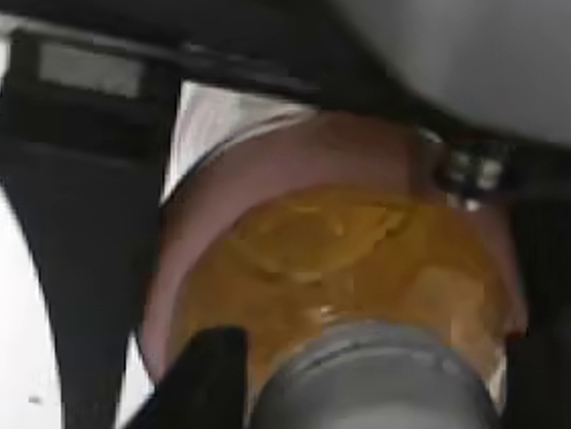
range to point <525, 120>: 2.9 inches
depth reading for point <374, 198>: 5.4 inches
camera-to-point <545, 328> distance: 6.5 inches
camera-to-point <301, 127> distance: 6.0 inches
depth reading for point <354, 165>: 5.7 inches
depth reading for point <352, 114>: 5.9 inches
